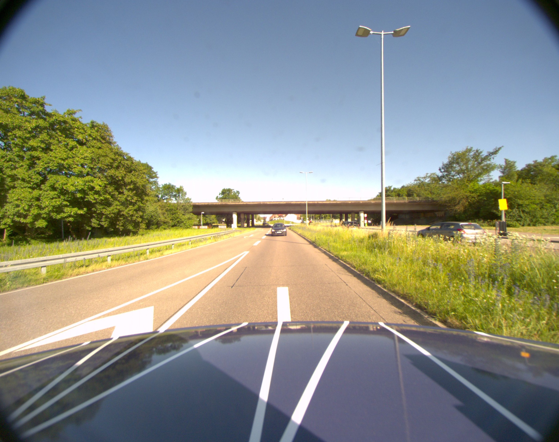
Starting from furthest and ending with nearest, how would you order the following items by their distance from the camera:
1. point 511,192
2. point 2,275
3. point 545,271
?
point 511,192 > point 2,275 > point 545,271

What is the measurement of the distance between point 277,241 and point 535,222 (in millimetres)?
48142

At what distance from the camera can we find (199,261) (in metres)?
9.38

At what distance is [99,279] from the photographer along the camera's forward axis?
22.2 ft

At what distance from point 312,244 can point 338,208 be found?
4076cm

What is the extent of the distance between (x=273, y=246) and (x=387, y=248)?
7779mm

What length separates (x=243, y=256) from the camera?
9965 mm

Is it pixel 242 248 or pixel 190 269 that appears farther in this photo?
pixel 242 248

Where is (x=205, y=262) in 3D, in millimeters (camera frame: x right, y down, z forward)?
(-3366, 1764, 8775)

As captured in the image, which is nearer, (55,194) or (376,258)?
(376,258)

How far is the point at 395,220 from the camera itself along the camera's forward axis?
74494 mm

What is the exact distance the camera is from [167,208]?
1604 inches

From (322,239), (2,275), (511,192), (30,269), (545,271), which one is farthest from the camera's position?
(511,192)

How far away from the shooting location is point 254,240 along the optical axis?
60.8 feet

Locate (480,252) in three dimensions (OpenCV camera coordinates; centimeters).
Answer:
(489, 72, 480)

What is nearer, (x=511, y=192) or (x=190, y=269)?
(x=190, y=269)

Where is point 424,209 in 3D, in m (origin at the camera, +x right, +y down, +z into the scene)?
(42.03, -3.84, 57.19)

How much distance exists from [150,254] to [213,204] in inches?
1669

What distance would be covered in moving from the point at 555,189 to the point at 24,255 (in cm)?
6725

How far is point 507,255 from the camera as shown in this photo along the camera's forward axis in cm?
397

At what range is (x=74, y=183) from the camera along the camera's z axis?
13.7 metres

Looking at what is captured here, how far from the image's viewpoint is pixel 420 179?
7988 cm

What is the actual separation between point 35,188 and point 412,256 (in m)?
21.2
